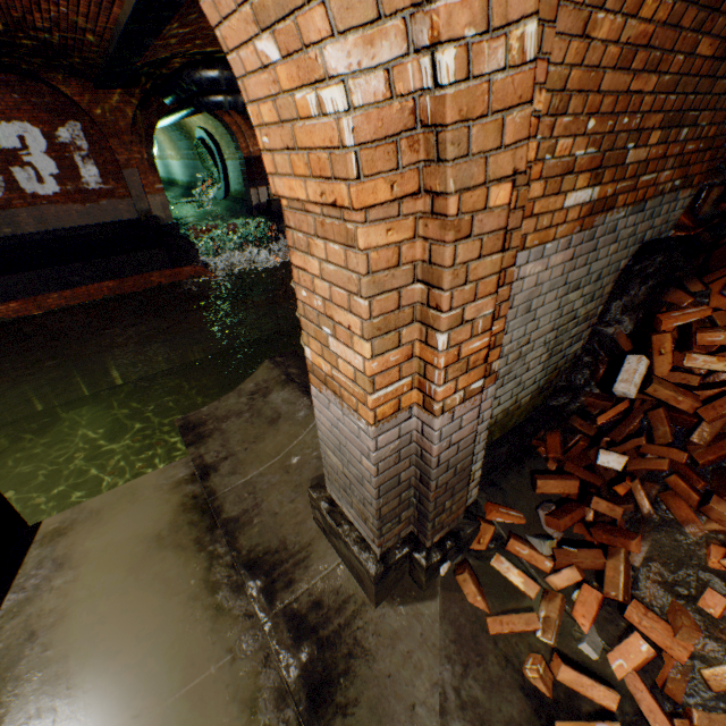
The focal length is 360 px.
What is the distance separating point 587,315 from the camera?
3090mm

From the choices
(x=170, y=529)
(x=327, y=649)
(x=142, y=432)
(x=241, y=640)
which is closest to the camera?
(x=327, y=649)

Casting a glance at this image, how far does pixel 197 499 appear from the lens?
3592mm

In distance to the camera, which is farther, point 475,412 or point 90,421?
point 90,421

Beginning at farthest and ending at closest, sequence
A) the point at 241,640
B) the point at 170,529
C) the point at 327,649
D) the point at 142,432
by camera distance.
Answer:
1. the point at 142,432
2. the point at 170,529
3. the point at 241,640
4. the point at 327,649

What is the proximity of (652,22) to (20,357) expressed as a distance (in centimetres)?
1499

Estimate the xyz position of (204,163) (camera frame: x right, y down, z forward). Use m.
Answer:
(-8.52, -10.72, 19.55)

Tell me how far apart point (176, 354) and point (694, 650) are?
48.2 ft

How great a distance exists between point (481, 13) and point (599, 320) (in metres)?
2.87

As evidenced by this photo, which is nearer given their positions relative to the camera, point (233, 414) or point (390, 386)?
point (390, 386)

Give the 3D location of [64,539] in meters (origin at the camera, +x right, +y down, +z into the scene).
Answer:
(-2.81, 1.66, 3.41)

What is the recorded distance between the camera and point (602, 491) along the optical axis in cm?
278

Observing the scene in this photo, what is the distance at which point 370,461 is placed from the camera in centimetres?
194

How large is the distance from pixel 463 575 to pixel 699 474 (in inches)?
66.0

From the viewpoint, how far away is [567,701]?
80.2 inches

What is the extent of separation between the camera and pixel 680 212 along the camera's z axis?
11.0 ft

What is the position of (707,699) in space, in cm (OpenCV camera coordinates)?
(183, 179, 193)

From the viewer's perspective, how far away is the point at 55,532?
11.6 feet

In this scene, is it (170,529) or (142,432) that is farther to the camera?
(142,432)

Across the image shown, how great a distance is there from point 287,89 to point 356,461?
174cm

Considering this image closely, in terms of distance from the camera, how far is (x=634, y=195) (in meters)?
2.65

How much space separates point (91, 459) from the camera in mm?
11039

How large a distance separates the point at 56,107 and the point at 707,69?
15.3 meters
